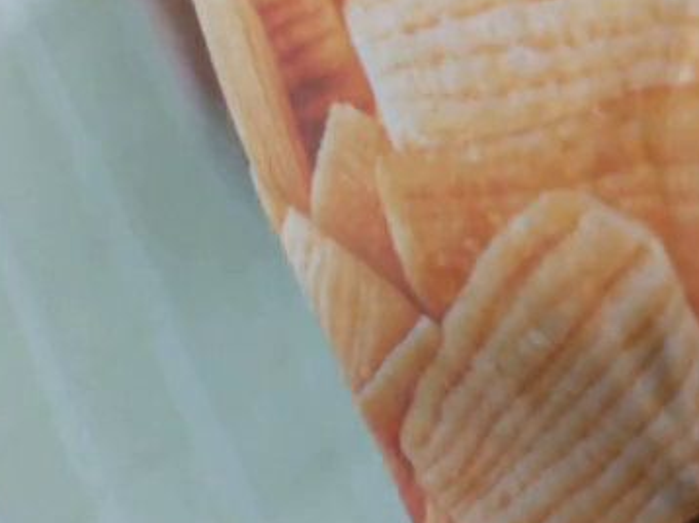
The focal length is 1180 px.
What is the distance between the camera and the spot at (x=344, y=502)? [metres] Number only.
0.419
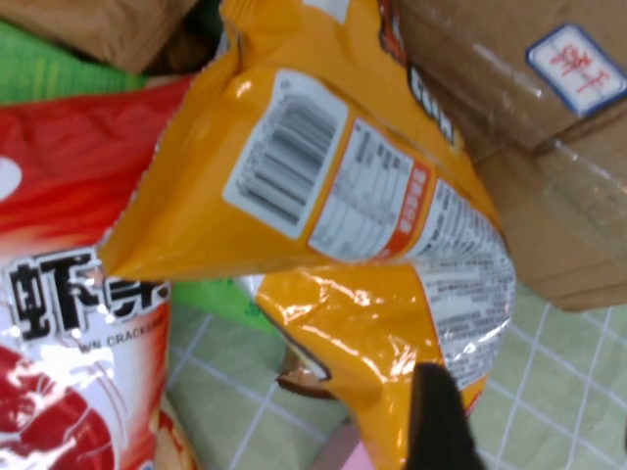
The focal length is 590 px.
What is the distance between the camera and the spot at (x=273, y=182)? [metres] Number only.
0.167
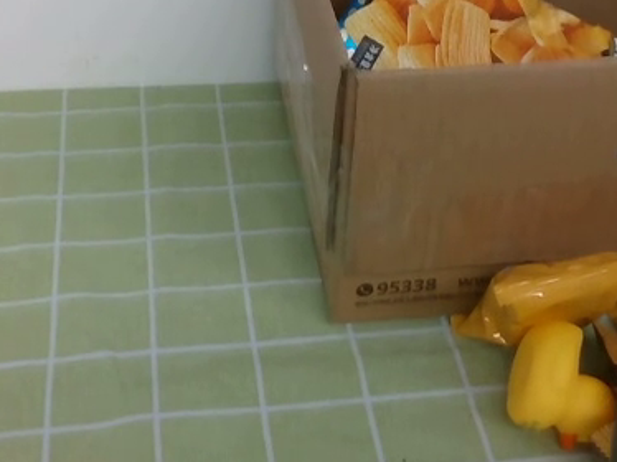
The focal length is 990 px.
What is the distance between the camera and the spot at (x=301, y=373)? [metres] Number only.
0.477
